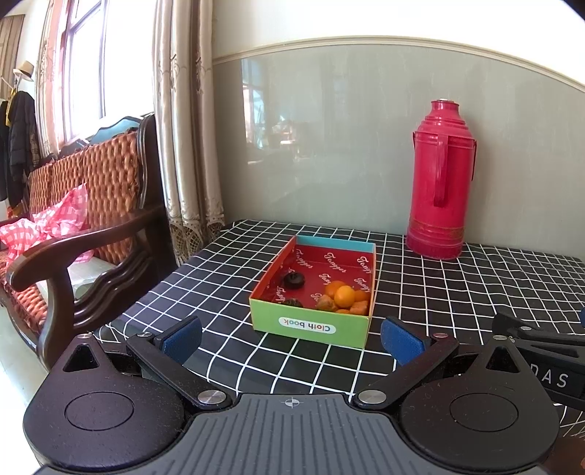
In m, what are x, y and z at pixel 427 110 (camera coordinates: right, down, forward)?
(0.346, -0.361, 0.564)

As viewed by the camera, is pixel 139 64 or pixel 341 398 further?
pixel 139 64

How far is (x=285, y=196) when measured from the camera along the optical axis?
31.67 inches

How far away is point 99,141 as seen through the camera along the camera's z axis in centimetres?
88.9

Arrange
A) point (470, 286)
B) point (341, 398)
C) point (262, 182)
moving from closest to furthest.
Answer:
point (341, 398) → point (470, 286) → point (262, 182)

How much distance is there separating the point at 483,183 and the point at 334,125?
0.436 meters

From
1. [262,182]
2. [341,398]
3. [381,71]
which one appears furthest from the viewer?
[262,182]

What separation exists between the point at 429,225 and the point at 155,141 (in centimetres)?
83.9

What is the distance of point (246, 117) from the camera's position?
74.5cm

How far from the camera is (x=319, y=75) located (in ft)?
2.049

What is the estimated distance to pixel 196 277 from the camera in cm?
52.6

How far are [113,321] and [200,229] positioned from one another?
44.2 centimetres

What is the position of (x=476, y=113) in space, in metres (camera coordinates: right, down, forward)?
(0.475, -0.357, 0.513)

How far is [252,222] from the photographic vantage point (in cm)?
81.9

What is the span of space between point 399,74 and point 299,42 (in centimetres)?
29.1

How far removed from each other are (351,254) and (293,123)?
42.1cm

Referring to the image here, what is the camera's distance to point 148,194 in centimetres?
80.1

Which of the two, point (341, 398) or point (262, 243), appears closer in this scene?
point (341, 398)

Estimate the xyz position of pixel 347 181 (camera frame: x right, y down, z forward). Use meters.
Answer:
(0.155, -0.195, 0.722)

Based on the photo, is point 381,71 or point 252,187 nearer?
point 381,71

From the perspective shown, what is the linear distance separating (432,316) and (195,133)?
2.459 feet

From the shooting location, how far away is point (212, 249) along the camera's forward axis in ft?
2.113

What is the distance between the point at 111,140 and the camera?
81.1 centimetres
